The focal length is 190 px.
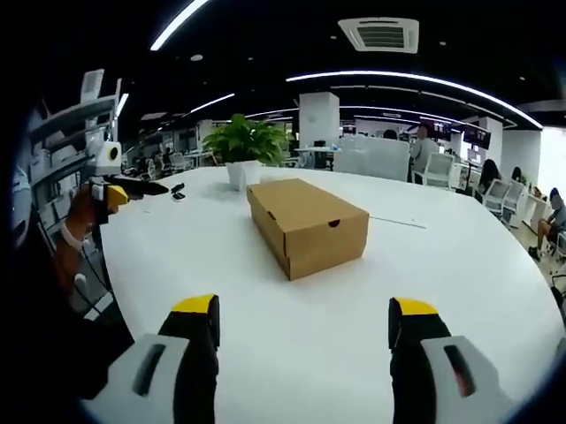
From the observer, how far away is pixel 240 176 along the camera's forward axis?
2.431ft

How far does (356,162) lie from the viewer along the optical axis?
3.721 ft

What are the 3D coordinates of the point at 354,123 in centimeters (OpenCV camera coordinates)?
(183.7, -295.9, 515.3)

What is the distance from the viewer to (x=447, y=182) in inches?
78.59

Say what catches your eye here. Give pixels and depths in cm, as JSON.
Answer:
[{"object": "plant", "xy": [243, 146], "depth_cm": 68.6}, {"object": "box", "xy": [306, 225], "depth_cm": 26.7}]

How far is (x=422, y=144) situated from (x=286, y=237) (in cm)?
309.0

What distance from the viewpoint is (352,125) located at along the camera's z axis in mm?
5193

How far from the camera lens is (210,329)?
0.252ft

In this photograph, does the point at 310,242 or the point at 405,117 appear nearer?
the point at 310,242

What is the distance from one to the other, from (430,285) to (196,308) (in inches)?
13.42

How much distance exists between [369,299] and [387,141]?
109.1cm

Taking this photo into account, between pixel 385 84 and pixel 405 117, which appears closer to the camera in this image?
pixel 385 84

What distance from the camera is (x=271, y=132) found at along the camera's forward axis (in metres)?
0.714

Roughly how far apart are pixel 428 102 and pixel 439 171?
391.3cm

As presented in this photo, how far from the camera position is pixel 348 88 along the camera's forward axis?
4147 mm

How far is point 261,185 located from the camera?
1.629 ft

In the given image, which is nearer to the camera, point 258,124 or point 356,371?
point 356,371

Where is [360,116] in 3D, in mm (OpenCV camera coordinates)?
(2025, -3172, 5002)
